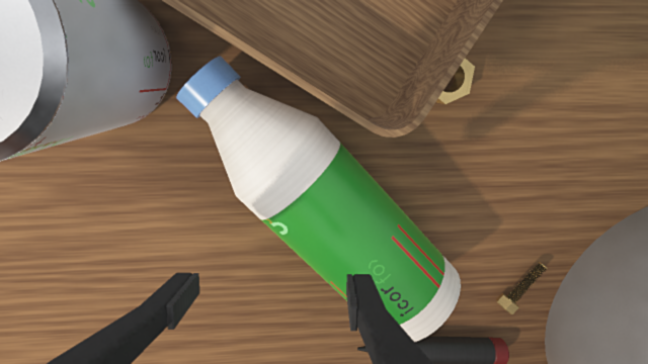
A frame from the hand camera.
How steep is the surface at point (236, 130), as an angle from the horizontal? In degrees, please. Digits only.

26

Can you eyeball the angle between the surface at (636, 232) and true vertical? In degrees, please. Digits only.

11

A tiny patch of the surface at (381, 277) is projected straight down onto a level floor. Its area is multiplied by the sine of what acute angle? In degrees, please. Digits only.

89

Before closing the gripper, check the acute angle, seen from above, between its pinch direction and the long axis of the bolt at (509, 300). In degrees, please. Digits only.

53

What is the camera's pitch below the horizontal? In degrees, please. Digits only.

74

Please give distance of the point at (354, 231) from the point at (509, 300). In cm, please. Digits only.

15

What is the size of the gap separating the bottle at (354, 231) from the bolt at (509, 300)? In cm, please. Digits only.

6

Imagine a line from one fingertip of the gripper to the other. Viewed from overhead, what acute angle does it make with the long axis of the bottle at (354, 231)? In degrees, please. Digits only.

47

